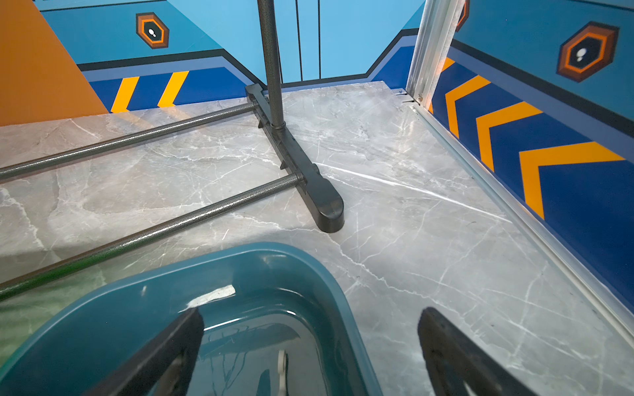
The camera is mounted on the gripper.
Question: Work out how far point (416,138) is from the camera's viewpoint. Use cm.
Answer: Roughly 31.5 cm.

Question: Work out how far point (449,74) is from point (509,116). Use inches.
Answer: Roughly 5.5 in.

